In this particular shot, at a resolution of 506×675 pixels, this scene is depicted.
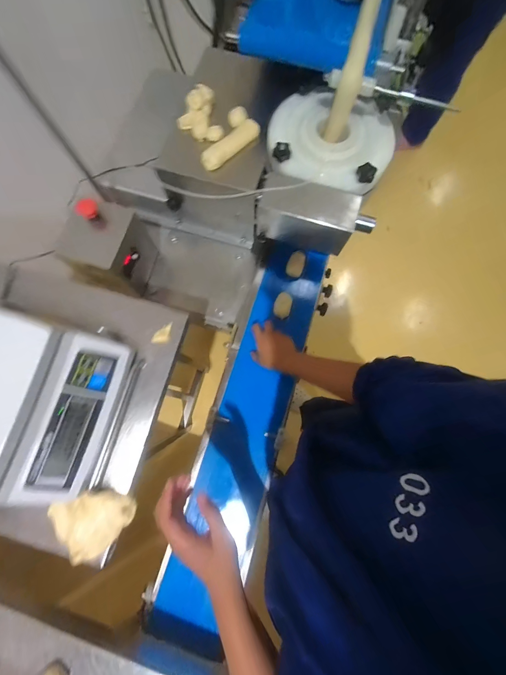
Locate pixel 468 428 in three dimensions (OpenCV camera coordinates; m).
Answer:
(0.252, 0.106, 0.325)

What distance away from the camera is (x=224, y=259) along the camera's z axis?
787mm

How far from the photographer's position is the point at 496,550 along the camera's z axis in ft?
1.043

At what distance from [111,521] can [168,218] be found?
70.3cm

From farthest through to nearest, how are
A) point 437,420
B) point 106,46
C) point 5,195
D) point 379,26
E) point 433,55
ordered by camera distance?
point 106,46, point 433,55, point 5,195, point 379,26, point 437,420

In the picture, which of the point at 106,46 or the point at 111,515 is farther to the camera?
the point at 106,46

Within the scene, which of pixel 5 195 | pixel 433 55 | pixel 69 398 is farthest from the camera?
pixel 433 55

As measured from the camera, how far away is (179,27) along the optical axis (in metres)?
1.293

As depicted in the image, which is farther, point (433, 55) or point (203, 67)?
point (433, 55)

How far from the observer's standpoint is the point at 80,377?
1.356ft

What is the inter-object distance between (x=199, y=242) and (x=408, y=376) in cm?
63.8

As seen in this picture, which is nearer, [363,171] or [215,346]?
[363,171]

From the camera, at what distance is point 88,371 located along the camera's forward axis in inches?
16.54

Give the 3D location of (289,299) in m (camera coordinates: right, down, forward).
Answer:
(0.093, -0.097, 0.711)

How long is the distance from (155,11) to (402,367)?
1.832 meters

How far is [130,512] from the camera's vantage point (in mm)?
446

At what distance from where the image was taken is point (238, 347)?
689 mm

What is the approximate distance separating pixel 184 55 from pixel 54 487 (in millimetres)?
1882

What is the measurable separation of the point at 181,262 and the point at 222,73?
18.93 inches

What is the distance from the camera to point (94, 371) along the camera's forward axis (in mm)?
424

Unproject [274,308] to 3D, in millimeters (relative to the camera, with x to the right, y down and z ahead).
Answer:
(54, -74, 706)

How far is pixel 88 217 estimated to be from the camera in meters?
0.584

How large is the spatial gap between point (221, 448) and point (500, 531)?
47.4 centimetres
